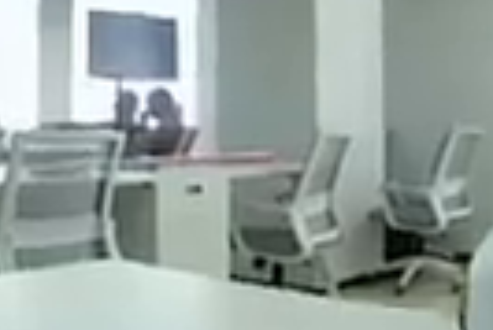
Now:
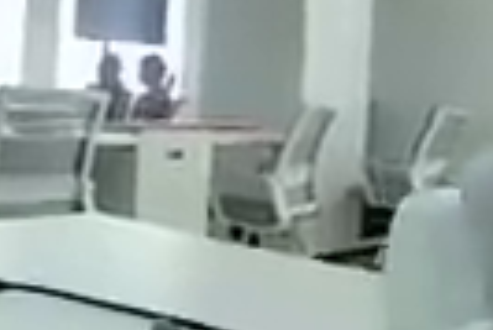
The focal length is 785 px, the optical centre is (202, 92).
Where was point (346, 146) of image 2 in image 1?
[364, 171]
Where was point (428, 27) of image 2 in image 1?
[439, 47]
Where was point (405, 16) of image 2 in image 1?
[416, 37]
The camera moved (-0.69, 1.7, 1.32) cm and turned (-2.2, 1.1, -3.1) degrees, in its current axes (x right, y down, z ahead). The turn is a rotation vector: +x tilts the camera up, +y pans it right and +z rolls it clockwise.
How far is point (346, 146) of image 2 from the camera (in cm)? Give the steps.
Match in image 1: (364, 171)
Lens distortion: small
Without the rotation = (364, 171) rotated by (2.2, -1.1, 3.1) degrees = (344, 149)
Shift in y = 149 - 146 = 3 px, too small to triangulate
Depth by eye ~ 458.5 cm
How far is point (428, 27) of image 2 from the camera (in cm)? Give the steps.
Match in image 1: (439, 47)
Lens distortion: too large to triangulate
Depth by eye ~ 554.1 cm
